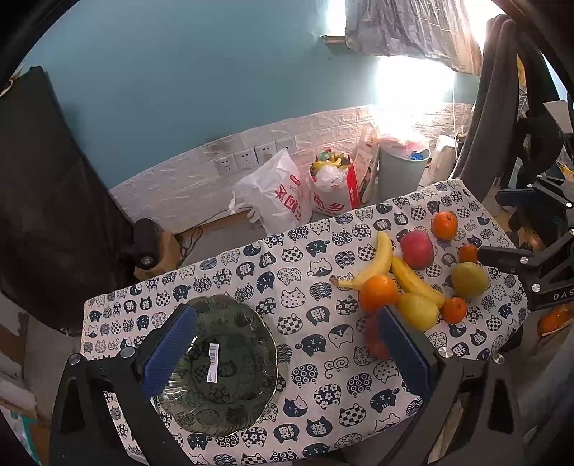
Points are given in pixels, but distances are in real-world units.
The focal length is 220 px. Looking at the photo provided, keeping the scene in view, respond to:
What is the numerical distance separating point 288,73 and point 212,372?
0.893m

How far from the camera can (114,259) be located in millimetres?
717

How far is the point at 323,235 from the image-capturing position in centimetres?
44.5

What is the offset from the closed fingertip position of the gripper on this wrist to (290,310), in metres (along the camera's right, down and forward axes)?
(0.008, 0.078, 0.222)

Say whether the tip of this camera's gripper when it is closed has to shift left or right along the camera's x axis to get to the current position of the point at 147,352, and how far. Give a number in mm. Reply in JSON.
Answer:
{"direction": "left", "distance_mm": 54}

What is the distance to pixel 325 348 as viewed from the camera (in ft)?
1.022

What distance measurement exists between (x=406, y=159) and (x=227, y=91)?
716 mm

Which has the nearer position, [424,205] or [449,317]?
[449,317]

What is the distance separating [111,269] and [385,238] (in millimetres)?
955

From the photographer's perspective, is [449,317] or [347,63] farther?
[347,63]

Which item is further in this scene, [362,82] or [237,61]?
[362,82]

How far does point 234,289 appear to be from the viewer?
41.7 centimetres

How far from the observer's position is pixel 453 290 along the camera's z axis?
0.334 metres

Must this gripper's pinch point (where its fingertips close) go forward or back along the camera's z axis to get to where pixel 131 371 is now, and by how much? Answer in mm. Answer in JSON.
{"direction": "back", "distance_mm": 76}

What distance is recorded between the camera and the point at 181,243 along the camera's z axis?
40.52 inches

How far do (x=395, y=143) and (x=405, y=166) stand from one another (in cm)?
10.2

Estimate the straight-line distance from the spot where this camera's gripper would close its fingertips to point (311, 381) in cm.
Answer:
22.7

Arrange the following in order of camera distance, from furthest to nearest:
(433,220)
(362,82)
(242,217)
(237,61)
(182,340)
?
(242,217) > (362,82) > (237,61) > (433,220) > (182,340)

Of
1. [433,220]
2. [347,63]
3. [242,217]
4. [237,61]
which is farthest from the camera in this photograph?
[242,217]

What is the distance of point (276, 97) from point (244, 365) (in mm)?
824

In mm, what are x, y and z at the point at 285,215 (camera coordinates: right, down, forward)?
(-2, -101, 830)

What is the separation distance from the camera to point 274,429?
244 millimetres

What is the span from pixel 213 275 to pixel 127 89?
28.27 inches

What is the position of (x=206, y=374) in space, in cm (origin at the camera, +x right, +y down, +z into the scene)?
(-14.1, 23.6, 32.4)

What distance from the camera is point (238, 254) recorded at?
1.470 ft

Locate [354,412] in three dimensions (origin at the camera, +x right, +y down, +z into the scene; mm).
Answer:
(101, 247, 237)

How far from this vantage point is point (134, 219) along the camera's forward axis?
2.896 ft
